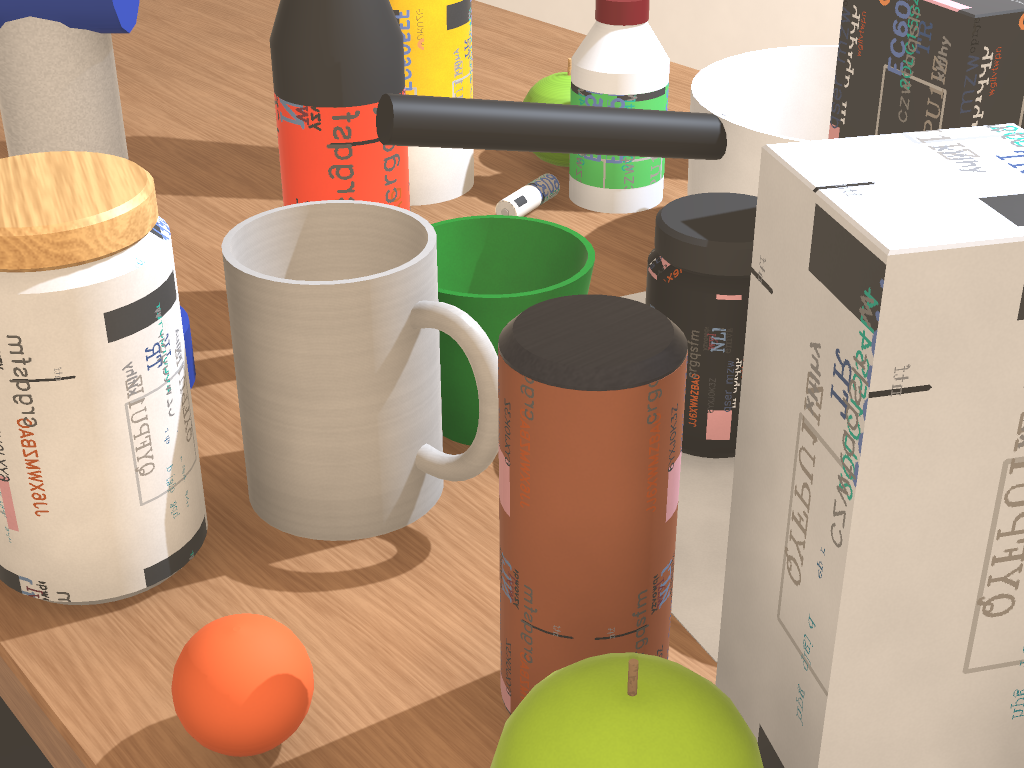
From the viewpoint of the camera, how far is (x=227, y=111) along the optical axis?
3.240ft

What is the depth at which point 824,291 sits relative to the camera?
0.33 meters

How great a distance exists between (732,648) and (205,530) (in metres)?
0.21

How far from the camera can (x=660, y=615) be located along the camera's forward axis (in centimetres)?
42.7

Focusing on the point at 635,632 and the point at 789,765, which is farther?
the point at 635,632

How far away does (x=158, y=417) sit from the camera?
48.4 cm

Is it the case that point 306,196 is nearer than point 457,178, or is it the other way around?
point 306,196

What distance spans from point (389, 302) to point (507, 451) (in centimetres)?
11.5

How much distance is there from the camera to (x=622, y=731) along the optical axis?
13.95 inches

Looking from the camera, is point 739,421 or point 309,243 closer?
point 739,421

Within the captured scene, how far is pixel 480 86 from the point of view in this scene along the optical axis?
103.6 cm

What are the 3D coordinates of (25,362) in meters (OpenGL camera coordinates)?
(-0.154, 0.007, -0.452)

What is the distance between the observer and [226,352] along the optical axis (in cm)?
67.4

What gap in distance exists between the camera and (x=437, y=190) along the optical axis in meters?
0.83

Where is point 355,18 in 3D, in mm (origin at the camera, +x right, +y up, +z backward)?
(-68, 158, -619)

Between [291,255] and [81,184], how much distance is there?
0.11 meters

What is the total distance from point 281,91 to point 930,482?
15.57 inches
